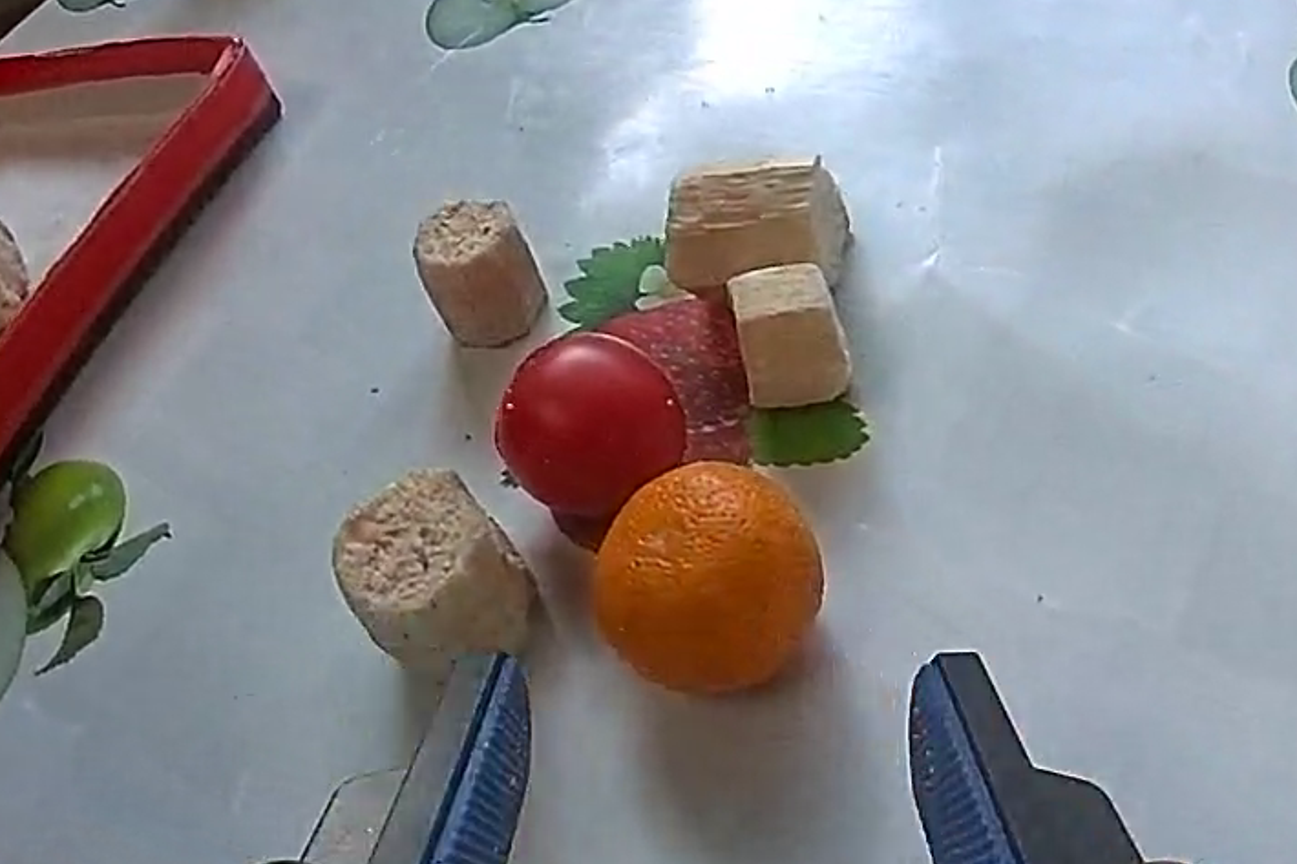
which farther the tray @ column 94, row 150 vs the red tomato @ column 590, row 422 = the tray
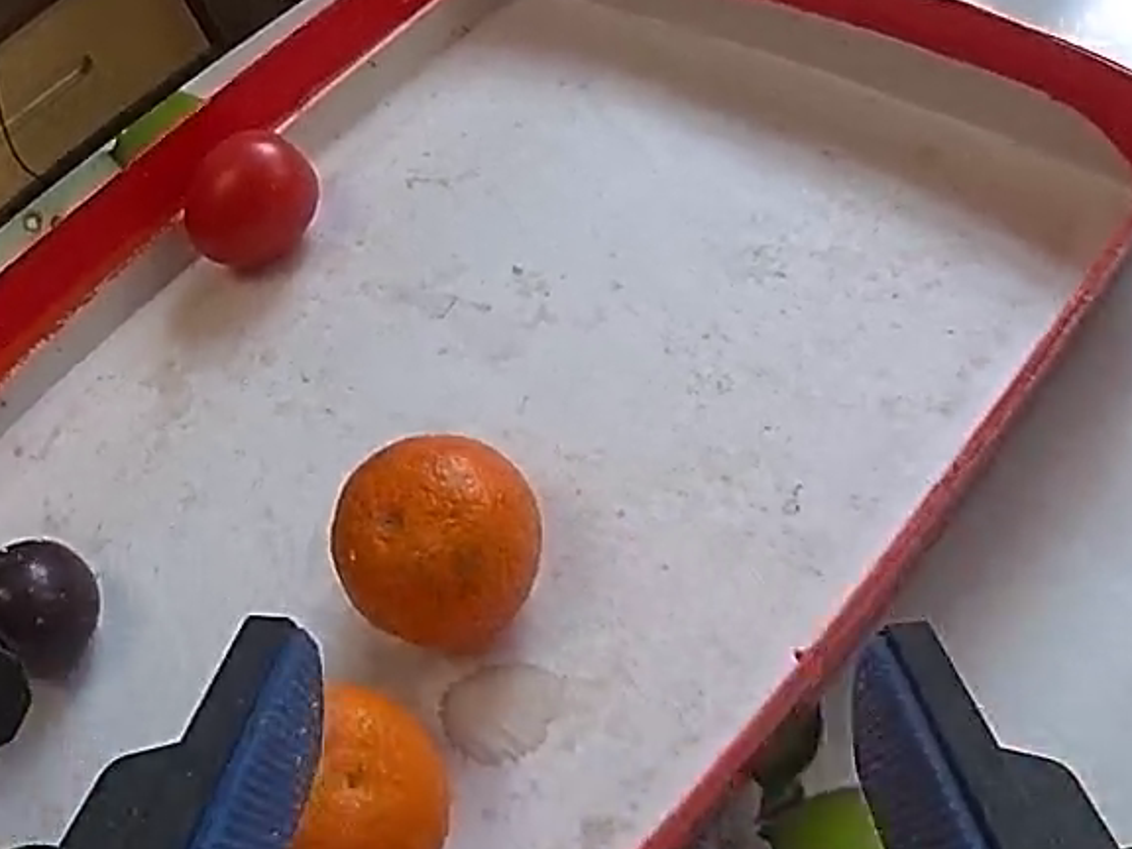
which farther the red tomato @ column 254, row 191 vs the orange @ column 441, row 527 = the red tomato
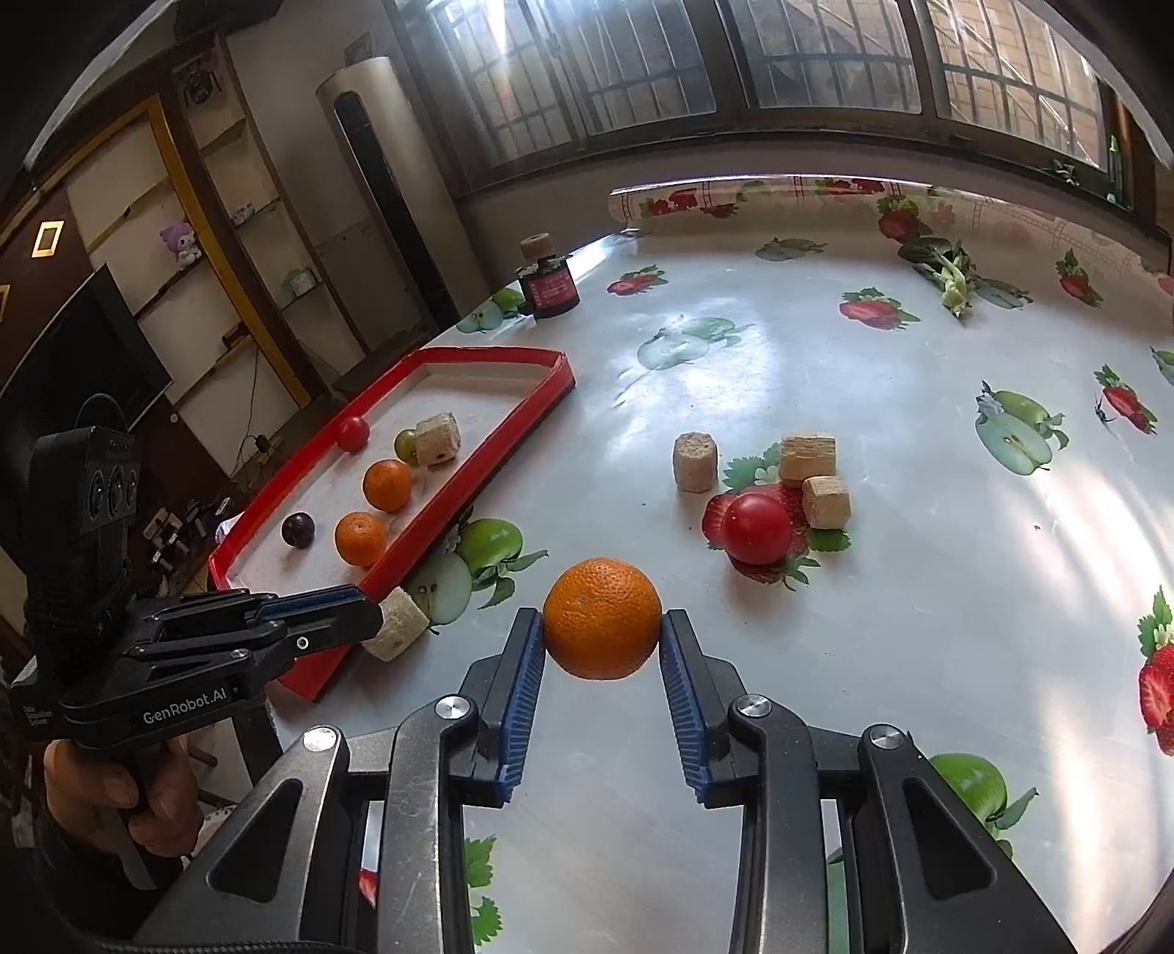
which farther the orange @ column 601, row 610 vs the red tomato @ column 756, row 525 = the red tomato
